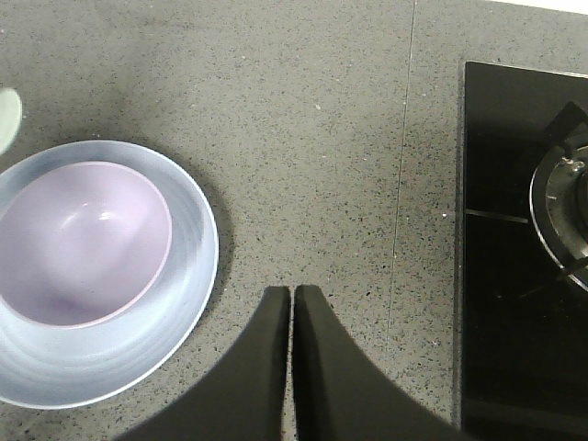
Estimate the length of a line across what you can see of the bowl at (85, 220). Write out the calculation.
Physical span: about 13.2 cm
Edge pixels: (85, 162), (85, 325)
Span in pixels = 325 - 162 = 163 px
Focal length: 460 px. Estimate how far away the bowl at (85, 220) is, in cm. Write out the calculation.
Distance from the camera = focal length * physical span / span in pixels = 460 * 13.2 / 163 = 37.3 cm
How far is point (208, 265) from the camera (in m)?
0.376
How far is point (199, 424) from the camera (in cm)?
6.1
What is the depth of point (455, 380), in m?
0.360
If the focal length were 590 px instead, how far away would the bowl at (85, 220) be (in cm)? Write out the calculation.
Distance from the camera = focal length * physical span / span in pixels = 590 * 13.2 / 163 = 47.8 cm
